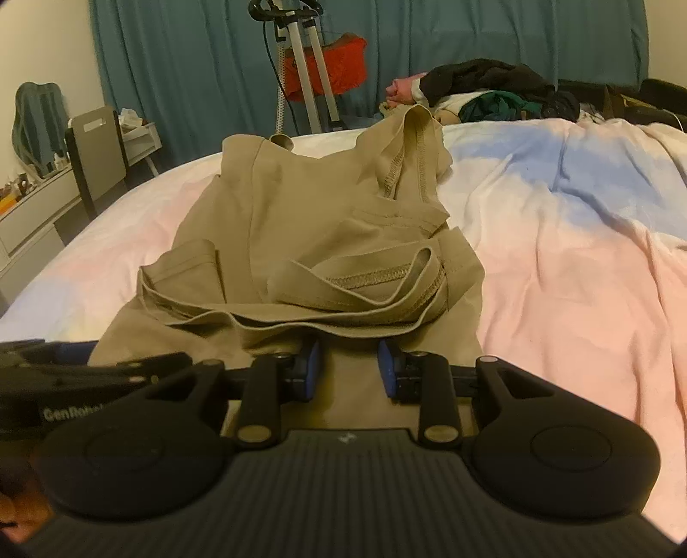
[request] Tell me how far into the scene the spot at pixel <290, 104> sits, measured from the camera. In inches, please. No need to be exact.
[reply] Depth: 43 inches.
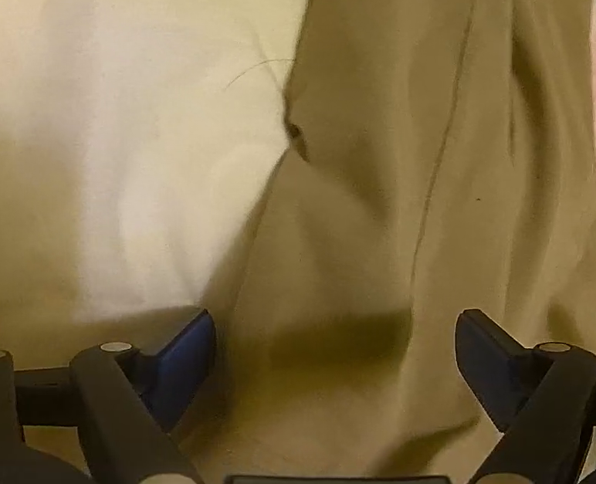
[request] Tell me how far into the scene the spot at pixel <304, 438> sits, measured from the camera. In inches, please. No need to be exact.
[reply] Depth: 6 inches.
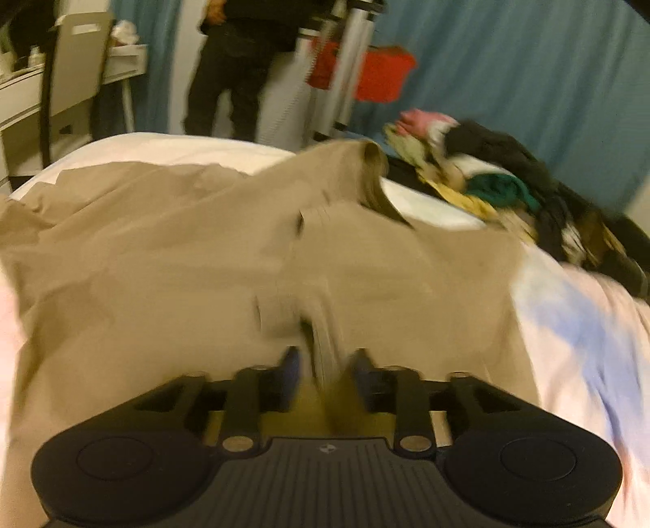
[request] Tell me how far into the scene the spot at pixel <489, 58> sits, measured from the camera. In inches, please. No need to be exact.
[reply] Depth: 39 inches.
